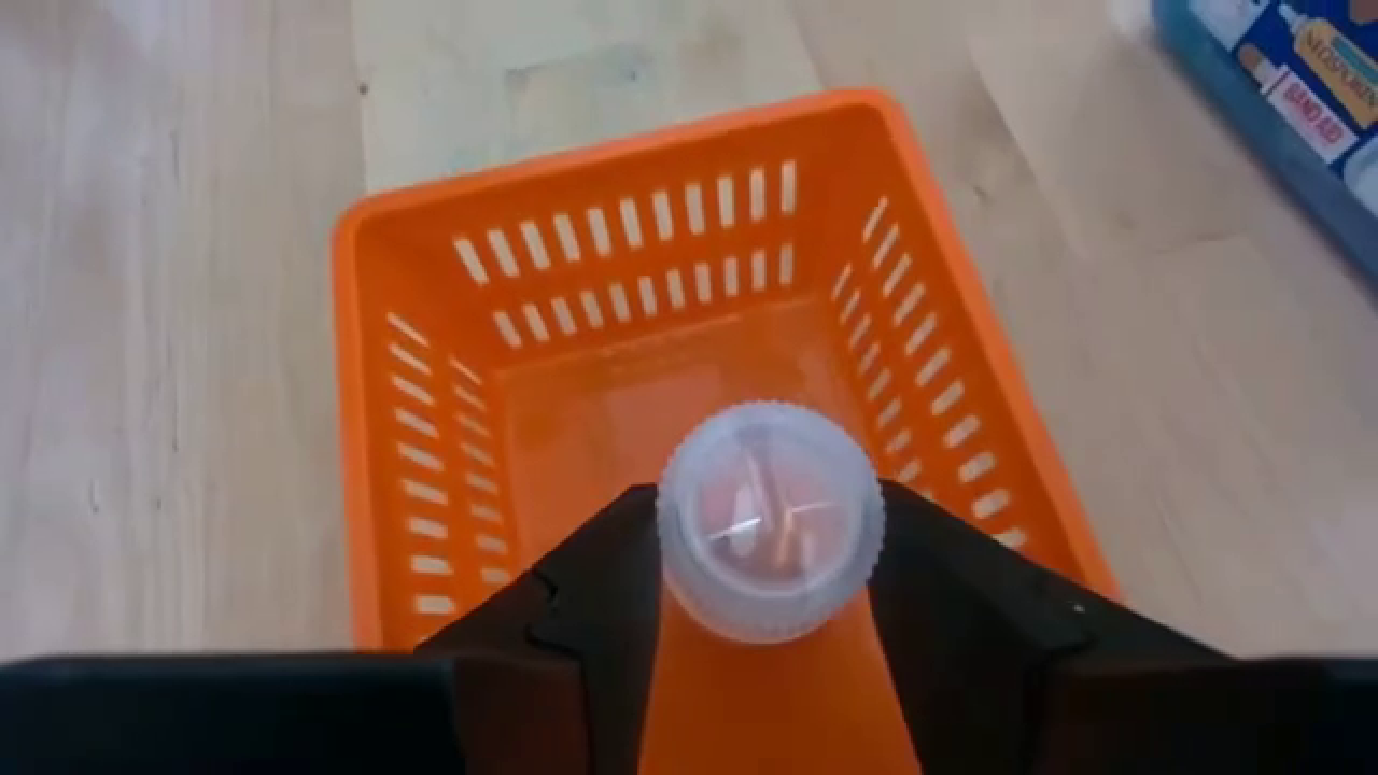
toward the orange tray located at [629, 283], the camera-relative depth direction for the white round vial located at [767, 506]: farther
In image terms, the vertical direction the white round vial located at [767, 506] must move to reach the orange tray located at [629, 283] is up.
